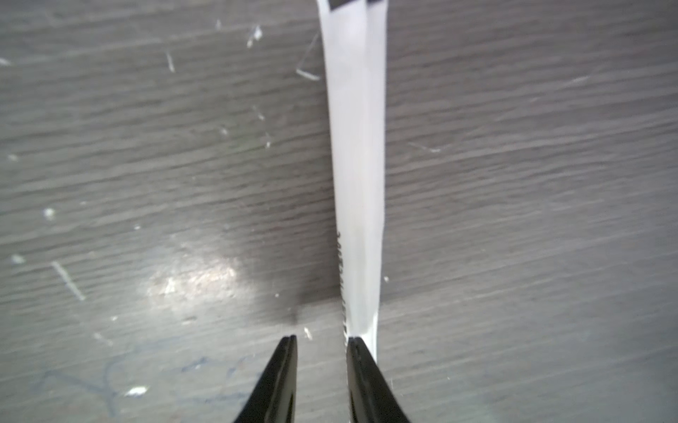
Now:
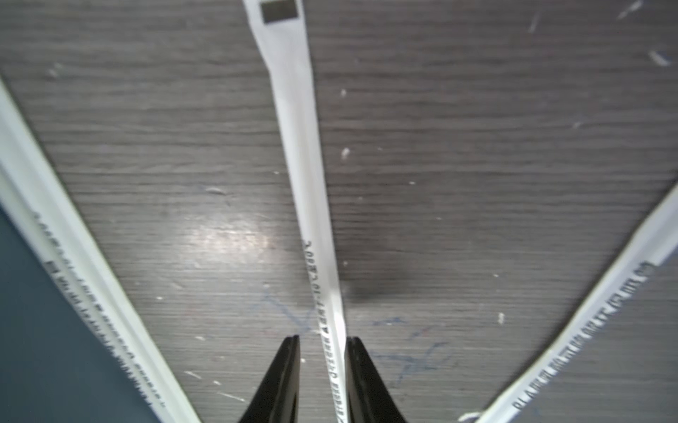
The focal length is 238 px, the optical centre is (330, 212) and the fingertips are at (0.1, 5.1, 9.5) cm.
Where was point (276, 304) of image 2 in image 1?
[62, 378]
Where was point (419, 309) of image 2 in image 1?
[220, 345]
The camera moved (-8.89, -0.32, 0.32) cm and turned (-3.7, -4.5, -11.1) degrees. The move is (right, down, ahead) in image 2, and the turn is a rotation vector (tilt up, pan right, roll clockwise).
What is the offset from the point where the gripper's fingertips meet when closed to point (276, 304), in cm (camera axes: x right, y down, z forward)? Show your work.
Match in image 1: (62, 378)
Lens distortion: small
Corrected for the turn = (62, 378) rotated by (3.7, 4.5, 11.1) degrees = (87, 298)
Parallax in x = 87 - 276 = -189 px
Pixels from centre = 87 - 330 = -243 px
Depth = (focal length * move right - pixels from centre * move ahead) / parallax = (238 * (-8.89) - (-243) * 0.32) / (-189) = (-2115.82 - (-77.76)) / (-189) = -2038.06 / (-189) = 10.8 cm
Right of the camera ~ -2.5 cm
Down from the camera ~ 3.9 cm
From the fingertips = (right, down, depth) - fingertips = (-2.5, 3.9, 10.8) - (0.1, 5.1, 9.5) = (-2.6, -1.2, 1.3) cm
Would closing now pinch that exact spot? no
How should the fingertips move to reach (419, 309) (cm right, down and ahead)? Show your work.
Match in image 1: (220, 345)
Lens distortion: small
Corrected for the turn = (220, 345) rotated by (3.7, 4.5, 11.1) degrees = (224, 301)
Parallax in x = 224 - 419 = -195 px
Pixels from centre = 224 - 330 = -106 px
Depth = (focal length * move right - pixels from centre * move ahead) / parallax = (238 * (-8.89) - (-106) * 0.32) / (-195) = (-2115.82 - (-33.92)) / (-195) = -2081.9 / (-195) = 10.7 cm
Right of the camera ~ 4.0 cm
Down from the camera ~ 4.1 cm
From the fingertips = (right, down, depth) - fingertips = (4.0, 4.1, 10.7) - (0.1, 5.1, 9.5) = (3.9, -1.0, 1.2) cm
Would closing now pinch that exact spot? no
